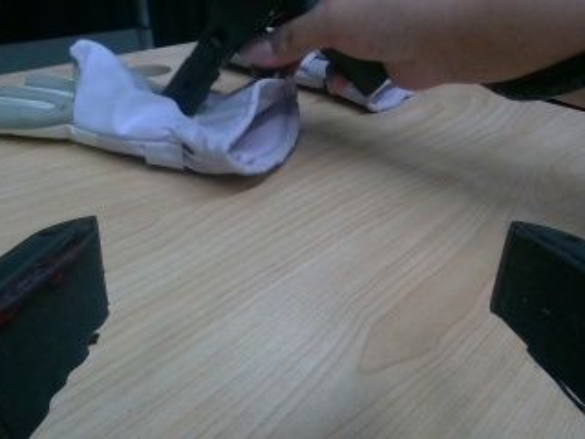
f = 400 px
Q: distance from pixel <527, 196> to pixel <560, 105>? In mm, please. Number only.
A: 198
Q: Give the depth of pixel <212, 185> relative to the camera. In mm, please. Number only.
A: 245
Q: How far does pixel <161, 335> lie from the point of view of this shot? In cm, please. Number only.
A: 15.3
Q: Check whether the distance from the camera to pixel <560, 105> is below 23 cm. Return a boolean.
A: false
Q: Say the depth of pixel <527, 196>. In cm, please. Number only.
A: 25.5
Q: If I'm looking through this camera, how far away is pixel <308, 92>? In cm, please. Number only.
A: 39.1
